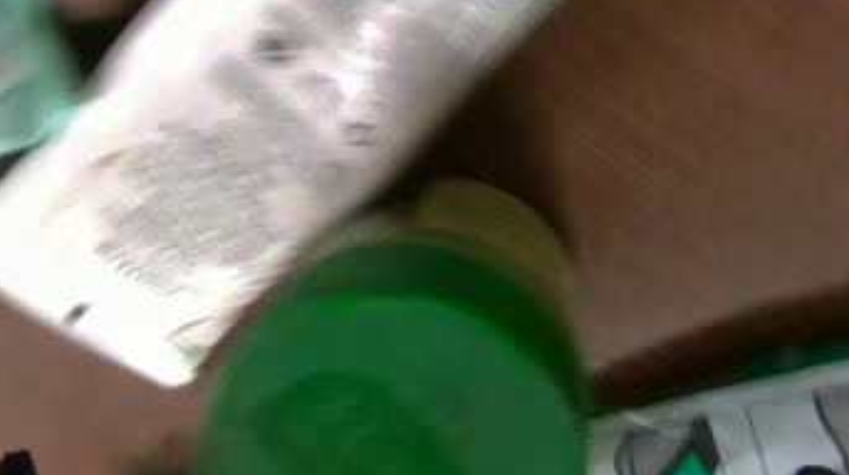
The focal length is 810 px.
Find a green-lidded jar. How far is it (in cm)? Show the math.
Pixel: (392, 463)
Edges: (211, 408), (585, 408)
Size in pixels = 585 - 211 = 374 px
Actual size: about 6.1 cm
Depth = focal length * actual size / size in pixels = 810 * 6.1 / 374 = 13.2 cm
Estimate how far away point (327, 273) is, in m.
0.136
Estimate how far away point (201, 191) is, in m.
0.183
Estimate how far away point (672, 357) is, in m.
0.205
